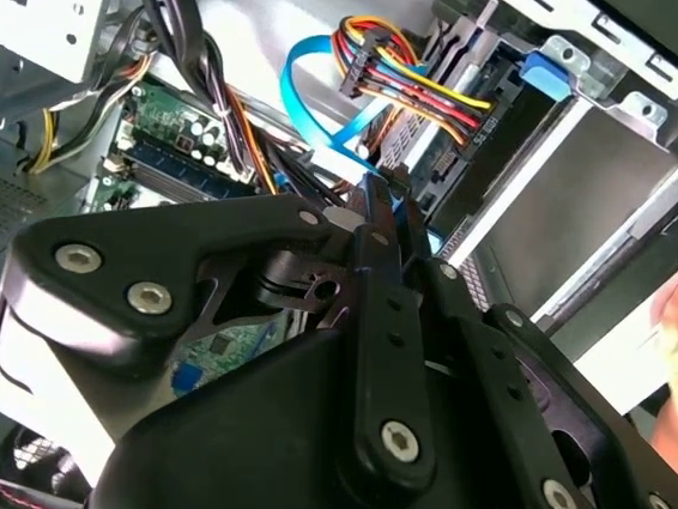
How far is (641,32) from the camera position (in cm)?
13.5

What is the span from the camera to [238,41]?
11.88 inches

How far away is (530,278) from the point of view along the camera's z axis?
251mm

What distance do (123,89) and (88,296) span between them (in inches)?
10.73

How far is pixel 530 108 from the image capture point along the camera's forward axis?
165 millimetres

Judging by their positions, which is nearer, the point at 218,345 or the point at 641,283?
the point at 641,283

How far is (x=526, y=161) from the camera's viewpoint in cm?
17.5

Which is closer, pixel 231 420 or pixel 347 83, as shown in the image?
pixel 231 420

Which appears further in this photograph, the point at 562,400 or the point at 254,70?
the point at 254,70

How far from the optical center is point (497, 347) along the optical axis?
0.094 m

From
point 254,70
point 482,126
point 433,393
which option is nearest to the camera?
point 433,393

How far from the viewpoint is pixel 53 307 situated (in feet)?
0.215

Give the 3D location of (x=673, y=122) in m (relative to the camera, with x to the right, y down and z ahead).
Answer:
(0.112, -0.044, 0.154)

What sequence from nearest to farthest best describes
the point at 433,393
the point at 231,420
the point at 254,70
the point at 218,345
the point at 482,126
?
the point at 231,420, the point at 433,393, the point at 482,126, the point at 254,70, the point at 218,345

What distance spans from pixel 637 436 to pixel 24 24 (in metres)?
0.202

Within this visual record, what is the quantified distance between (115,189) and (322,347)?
31.0 cm

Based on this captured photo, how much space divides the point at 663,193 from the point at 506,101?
0.067 m

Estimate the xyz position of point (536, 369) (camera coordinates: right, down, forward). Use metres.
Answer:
(0.045, 0.026, 0.107)

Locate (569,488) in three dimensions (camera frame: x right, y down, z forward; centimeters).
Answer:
(3.4, 3.4, 6.9)

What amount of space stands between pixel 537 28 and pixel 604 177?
0.100 meters

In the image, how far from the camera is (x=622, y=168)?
0.696 feet

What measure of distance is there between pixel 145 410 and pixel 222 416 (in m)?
0.013

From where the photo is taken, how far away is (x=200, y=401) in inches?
2.59
